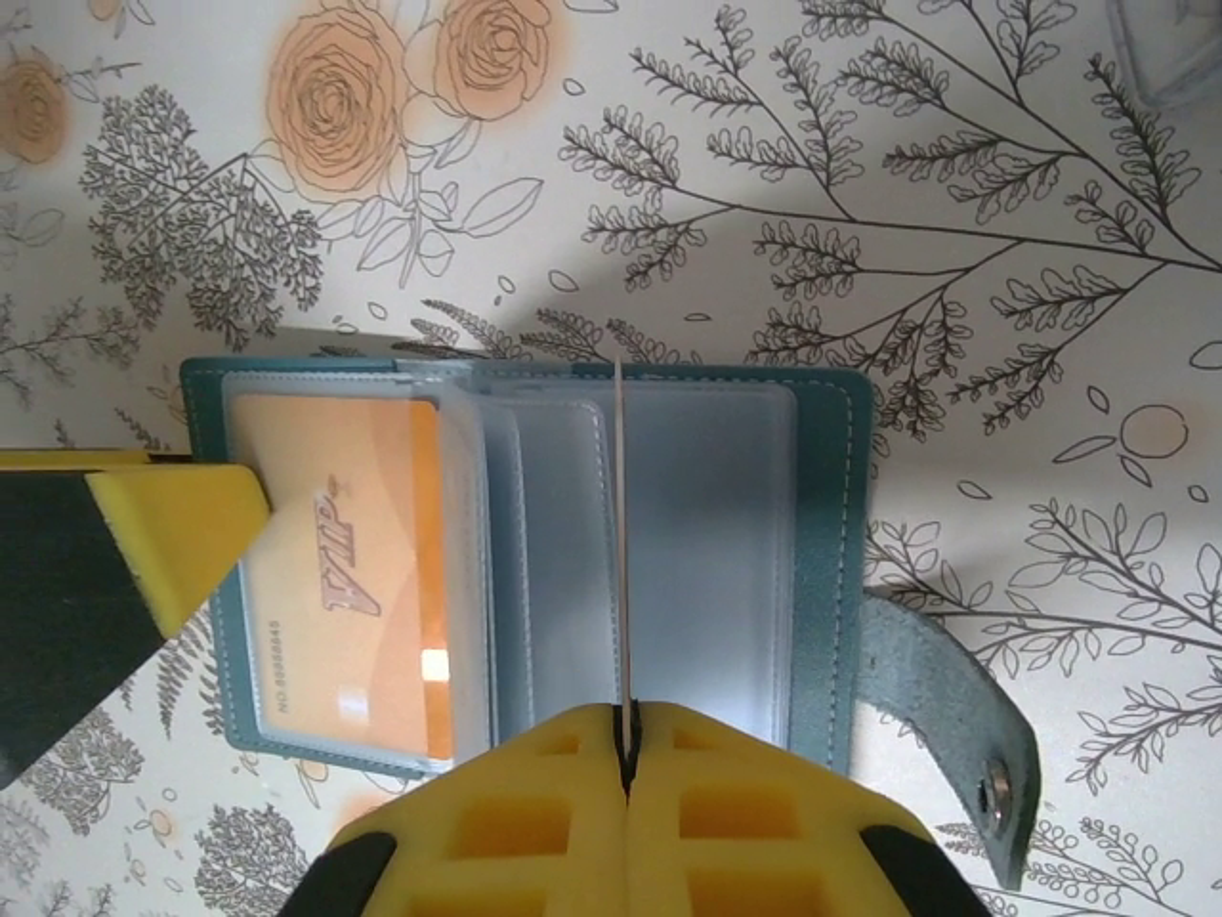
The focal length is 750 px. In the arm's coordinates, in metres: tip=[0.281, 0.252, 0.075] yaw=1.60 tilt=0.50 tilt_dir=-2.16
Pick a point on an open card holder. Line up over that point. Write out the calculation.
Open card holder: pixel (825, 574)
Where the gripper would land: (734, 608)
Error right in the image ~ 0.016 m
Error up in the image ~ 0.008 m
Image right, in the arm's axes = (cos(yaw), sin(yaw)) = (cos(1.60), sin(1.60)) = (-0.029, 1.000)
Image up, in the arm's axes = (-sin(yaw), cos(yaw)) = (-1.000, -0.029)
Move = error right * image right + error up * image up = 0.016 * (-0.029, 1.000) + 0.008 * (-1.000, -0.029) = (-0.008, 0.016) m
New position = tip + move = (0.281, 0.252) + (-0.008, 0.016) = (0.273, 0.268) m
Distance to move = sqrt((-0.008)**2 + 0.016**2) = 0.018 m
Lined up already (within 0.02 m)? 0.018 < 0.02, so yes
